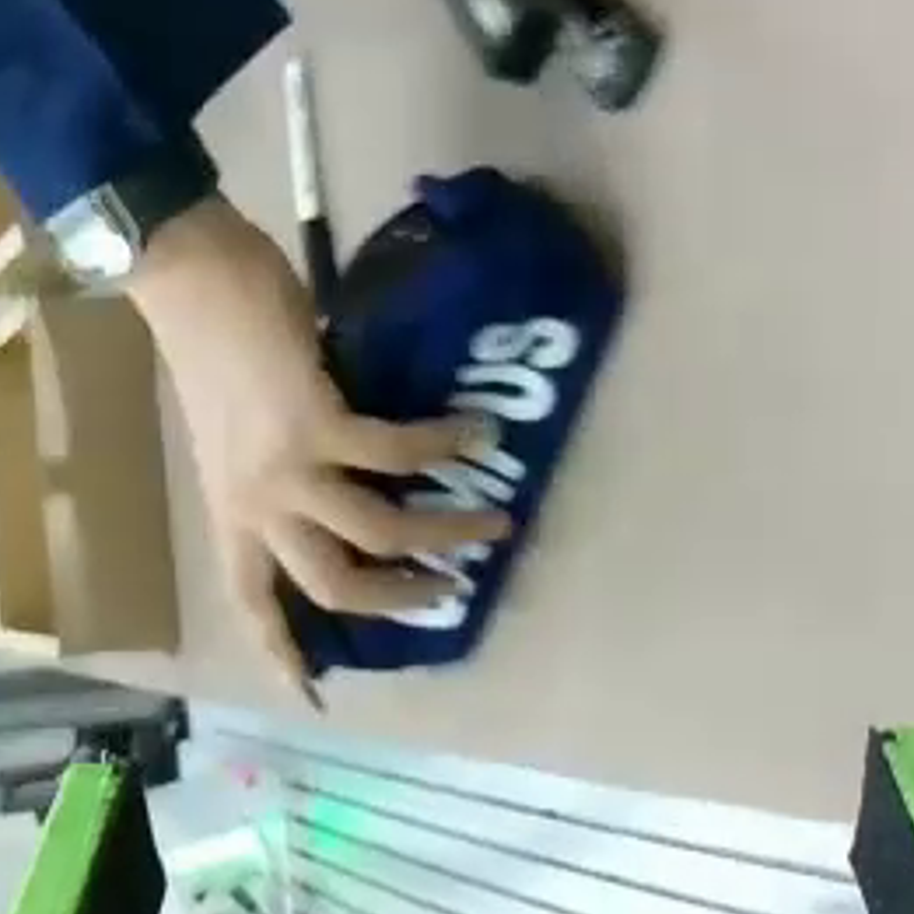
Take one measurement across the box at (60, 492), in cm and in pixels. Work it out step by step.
Actual span ≈ 23.8 cm
Endpoints: (47, 295), (71, 655)
Span in pixels = √((71 - 47)² + (655 - 295)²) = 361 px
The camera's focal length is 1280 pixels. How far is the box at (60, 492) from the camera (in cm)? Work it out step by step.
Depth = focal length × actual span / span in pixels = 1280 × 23.8 / 361 = 84.4 cm
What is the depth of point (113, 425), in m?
0.834
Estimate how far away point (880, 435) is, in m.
0.350
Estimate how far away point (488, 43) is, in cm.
41.2
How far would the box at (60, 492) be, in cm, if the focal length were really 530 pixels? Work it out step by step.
Depth = focal length × actual span / span in pixels = 530 × 23.8 / 361 = 34.9 cm
